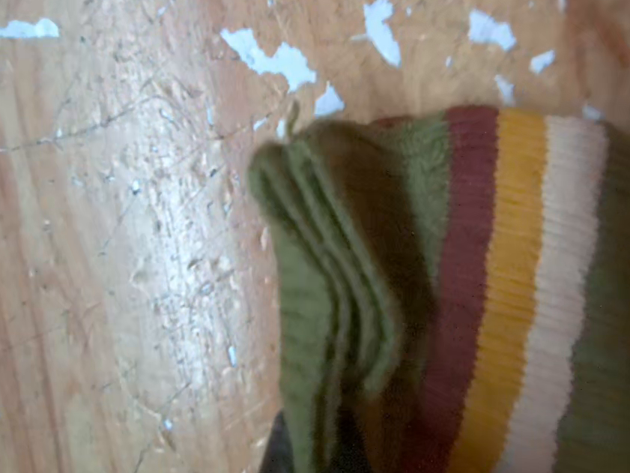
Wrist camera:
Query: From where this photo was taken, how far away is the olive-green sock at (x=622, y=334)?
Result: 99 millimeters
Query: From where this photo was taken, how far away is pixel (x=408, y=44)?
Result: 101 millimeters
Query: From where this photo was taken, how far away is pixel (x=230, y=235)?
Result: 114 millimeters
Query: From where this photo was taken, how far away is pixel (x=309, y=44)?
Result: 103 millimeters
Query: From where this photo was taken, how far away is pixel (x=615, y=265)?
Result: 96 millimeters
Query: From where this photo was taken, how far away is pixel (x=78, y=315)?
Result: 122 millimeters
